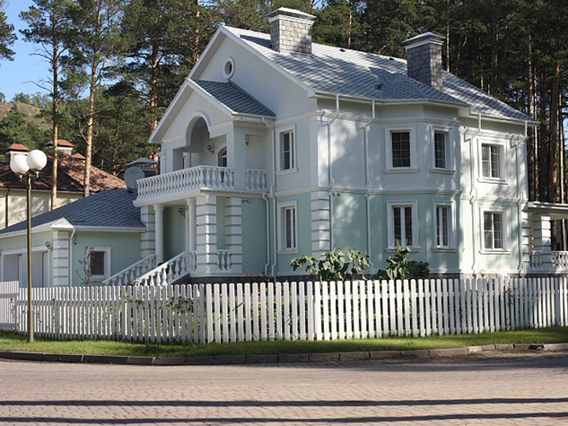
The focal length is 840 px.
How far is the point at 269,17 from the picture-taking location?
34.1 meters

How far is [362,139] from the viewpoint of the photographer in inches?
1200

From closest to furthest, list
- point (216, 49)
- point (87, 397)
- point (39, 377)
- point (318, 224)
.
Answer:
point (87, 397), point (39, 377), point (318, 224), point (216, 49)

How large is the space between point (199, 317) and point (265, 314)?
150 cm

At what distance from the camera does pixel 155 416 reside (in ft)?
31.4

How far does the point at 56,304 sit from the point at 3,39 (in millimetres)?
31885

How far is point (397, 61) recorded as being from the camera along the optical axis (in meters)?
38.7

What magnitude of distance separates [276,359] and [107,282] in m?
15.7

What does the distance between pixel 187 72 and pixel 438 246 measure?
79.9ft

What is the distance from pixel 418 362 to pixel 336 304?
3.35 metres

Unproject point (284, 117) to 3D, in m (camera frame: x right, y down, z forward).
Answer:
(0.03, -3.53, 30.85)

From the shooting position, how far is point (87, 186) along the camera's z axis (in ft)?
161

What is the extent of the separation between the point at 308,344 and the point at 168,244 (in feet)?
58.1

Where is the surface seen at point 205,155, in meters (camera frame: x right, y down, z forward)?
(-3.34, -2.43, 35.56)

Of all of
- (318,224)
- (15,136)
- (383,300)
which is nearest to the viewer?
(383,300)

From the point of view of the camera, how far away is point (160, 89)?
54.8 m

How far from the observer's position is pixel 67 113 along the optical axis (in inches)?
1924

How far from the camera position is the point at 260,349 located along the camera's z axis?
1774 centimetres

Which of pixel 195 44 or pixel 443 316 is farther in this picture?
pixel 195 44

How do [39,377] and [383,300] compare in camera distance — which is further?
[383,300]

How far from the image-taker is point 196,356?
57.4 feet

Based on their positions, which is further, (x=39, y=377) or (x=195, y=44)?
(x=195, y=44)

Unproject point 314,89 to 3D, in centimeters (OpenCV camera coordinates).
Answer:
(105, -428, 2895)
